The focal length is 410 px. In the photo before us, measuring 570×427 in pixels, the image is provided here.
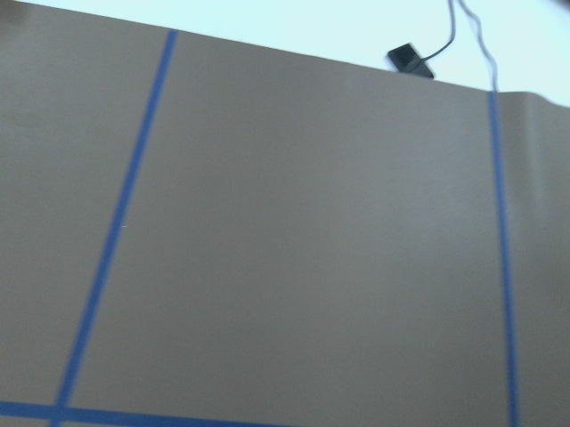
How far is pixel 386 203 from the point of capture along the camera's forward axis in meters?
0.433

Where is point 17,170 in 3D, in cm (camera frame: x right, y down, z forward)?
(-25.5, -4.3, 39.2)

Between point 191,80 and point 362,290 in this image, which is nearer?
point 362,290

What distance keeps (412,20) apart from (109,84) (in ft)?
1.560

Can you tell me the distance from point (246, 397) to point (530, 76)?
24.86 inches

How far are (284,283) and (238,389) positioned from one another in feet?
0.330

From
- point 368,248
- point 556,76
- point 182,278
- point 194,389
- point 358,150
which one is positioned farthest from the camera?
point 556,76

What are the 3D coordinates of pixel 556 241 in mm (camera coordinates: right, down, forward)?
(294, 28, 447)

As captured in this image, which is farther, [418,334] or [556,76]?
[556,76]

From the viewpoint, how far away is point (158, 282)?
37.6 centimetres

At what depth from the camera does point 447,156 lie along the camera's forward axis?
0.463 metres

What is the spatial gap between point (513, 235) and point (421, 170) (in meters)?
0.119

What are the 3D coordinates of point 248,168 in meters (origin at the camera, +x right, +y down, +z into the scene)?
(-0.037, -0.048, 0.425)

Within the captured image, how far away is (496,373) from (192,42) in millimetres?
467

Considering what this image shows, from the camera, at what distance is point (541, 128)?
492 mm

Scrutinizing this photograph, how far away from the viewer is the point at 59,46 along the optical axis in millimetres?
442

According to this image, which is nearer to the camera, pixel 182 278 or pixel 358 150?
pixel 182 278

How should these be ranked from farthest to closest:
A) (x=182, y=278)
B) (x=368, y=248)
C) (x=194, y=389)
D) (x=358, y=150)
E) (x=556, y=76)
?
(x=556, y=76), (x=358, y=150), (x=368, y=248), (x=182, y=278), (x=194, y=389)

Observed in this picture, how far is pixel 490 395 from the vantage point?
1.260ft

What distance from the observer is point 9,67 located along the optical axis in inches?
16.79

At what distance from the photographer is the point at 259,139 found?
0.438m

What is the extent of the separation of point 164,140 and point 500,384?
1.327 feet

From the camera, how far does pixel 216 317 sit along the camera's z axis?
373mm
